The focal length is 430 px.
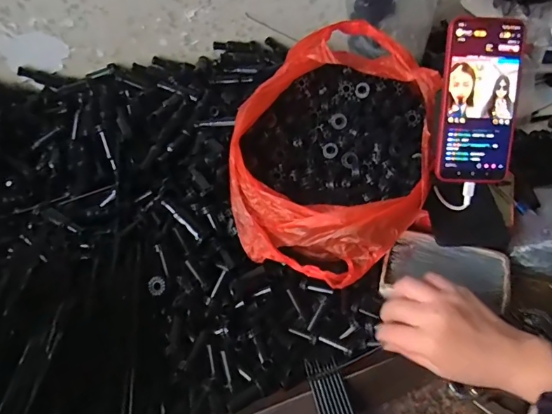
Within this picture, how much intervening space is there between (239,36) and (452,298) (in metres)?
0.529

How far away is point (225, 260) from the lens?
47.0cm

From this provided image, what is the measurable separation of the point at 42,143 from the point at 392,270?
48.4cm

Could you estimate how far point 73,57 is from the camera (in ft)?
2.136

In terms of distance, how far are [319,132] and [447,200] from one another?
0.168 m

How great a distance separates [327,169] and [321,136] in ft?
0.149

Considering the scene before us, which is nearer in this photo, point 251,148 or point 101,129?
point 251,148

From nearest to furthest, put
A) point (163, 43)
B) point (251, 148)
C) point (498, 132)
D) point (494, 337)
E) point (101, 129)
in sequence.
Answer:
point (494, 337), point (498, 132), point (251, 148), point (101, 129), point (163, 43)

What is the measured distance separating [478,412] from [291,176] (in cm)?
29.5

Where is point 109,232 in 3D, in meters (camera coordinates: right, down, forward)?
(-0.186, 0.028, 0.508)

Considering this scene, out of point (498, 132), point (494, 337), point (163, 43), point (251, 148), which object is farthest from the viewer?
point (163, 43)

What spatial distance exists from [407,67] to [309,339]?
30.4cm

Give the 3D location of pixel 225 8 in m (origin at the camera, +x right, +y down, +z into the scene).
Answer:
(-0.076, -0.303, 0.655)

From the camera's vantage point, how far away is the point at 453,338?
0.335 m

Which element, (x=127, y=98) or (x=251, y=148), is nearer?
(x=251, y=148)

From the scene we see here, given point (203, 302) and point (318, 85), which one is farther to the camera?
point (318, 85)

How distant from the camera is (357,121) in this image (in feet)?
1.618

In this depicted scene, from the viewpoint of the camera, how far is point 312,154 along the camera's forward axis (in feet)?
1.657

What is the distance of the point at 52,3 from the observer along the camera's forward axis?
0.601 m

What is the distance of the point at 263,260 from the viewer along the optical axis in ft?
1.532

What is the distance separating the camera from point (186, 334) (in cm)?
42.8

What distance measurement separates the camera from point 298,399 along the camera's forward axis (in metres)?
0.385

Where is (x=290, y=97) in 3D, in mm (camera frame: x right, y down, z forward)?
(19, -136, 526)
